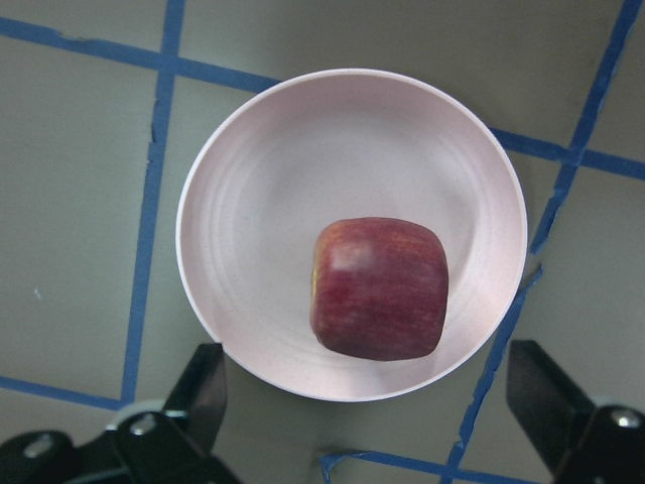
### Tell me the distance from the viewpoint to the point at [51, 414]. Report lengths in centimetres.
roughly 33.9 cm

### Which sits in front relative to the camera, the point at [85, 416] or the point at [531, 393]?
the point at [531, 393]

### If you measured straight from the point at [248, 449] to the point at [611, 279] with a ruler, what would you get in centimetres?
roughly 27.2 cm

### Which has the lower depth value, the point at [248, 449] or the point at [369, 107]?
the point at [369, 107]

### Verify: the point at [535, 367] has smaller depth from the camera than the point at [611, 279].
yep

